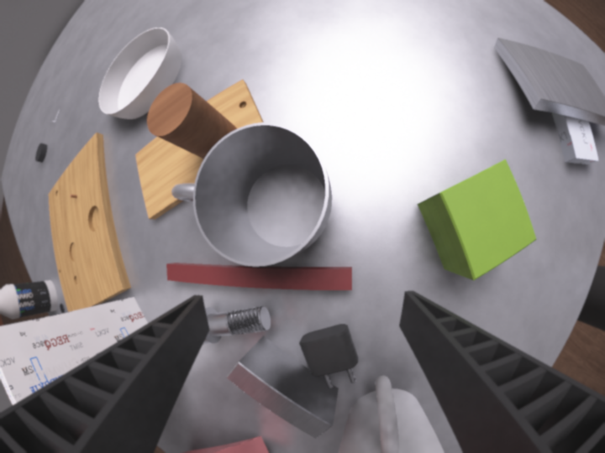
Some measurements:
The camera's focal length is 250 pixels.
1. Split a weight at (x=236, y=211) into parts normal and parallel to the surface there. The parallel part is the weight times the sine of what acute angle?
Approx. 81°
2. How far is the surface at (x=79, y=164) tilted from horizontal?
Approx. 0°
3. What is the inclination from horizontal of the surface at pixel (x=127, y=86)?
Approx. 0°
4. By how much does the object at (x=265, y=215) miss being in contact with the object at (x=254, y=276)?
Approx. 1 cm
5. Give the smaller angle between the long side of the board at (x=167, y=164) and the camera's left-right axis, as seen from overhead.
Approx. 24°
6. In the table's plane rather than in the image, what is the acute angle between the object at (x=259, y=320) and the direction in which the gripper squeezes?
Approx. 14°
